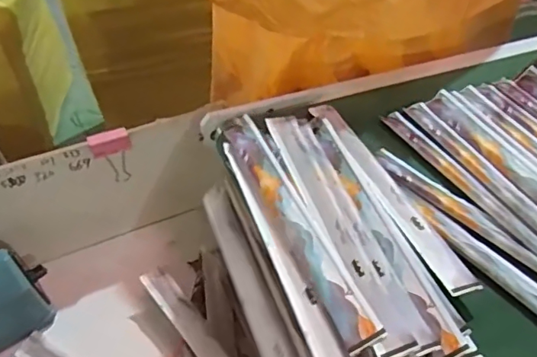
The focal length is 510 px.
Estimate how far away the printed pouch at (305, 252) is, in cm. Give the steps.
Opposite edges: (225, 127), (363, 350)
Actual size ≈ 23.0 cm
Size in pixels = sqrt((363 - 225)^2 + (350 - 127)^2) = 262 px
Depth = focal length * actual size / size in pixels = 510 * 23.0 / 262 = 44.8 cm
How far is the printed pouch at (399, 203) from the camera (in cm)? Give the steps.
Opposite edges: (312, 106), (468, 292)
Actual size ≈ 23.0 cm
Size in pixels = sqrt((468 - 312)^2 + (292 - 106)^2) = 243 px
Depth = focal length * actual size / size in pixels = 510 * 23.0 / 243 = 48.3 cm
